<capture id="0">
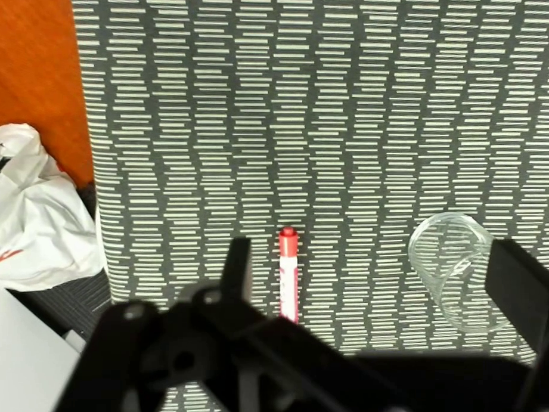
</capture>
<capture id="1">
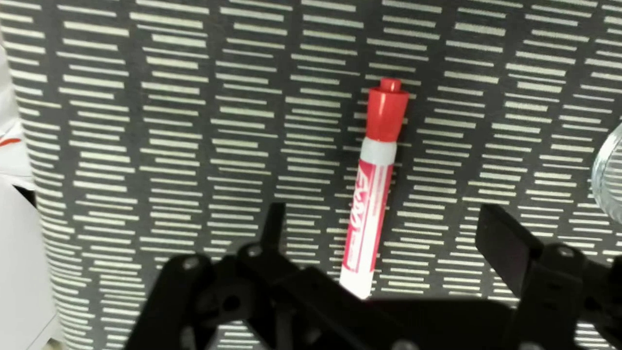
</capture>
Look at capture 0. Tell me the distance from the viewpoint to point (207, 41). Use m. Somewhere near 0.365 m.
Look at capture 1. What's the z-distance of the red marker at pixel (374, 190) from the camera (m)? 0.182 m.
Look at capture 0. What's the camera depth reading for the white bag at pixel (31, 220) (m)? The camera is 0.844 m from the white bag at pixel (31, 220).
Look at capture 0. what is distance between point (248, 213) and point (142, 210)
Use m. My estimate is 0.100 m.
